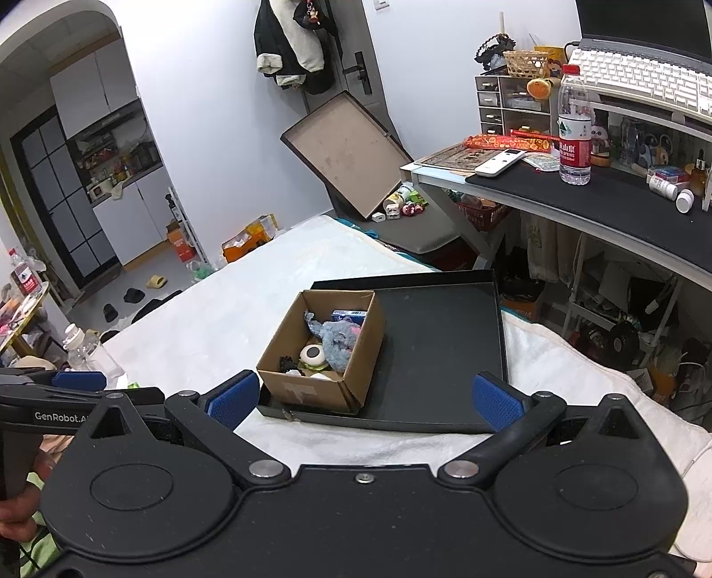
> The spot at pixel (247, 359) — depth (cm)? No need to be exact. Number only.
66
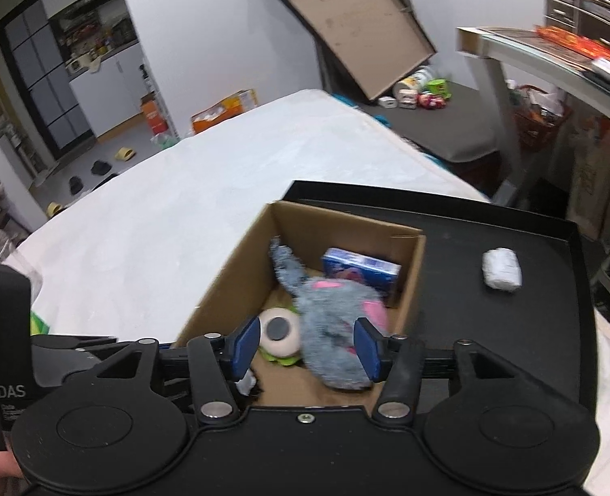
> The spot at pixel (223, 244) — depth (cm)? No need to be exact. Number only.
42
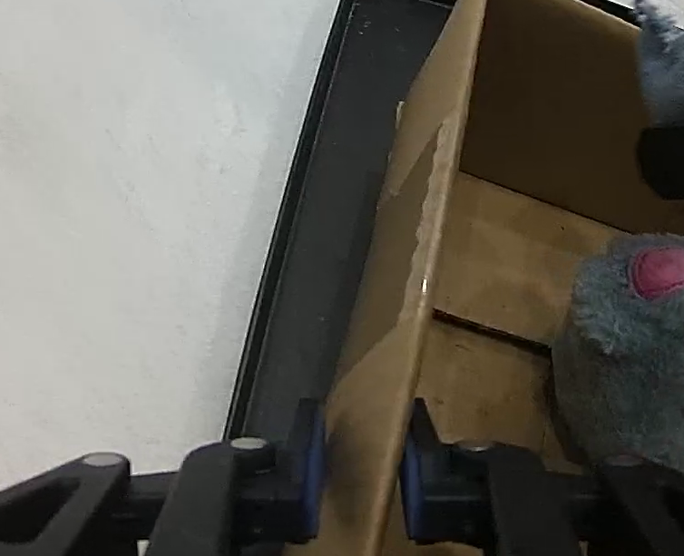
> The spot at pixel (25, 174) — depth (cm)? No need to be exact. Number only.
25
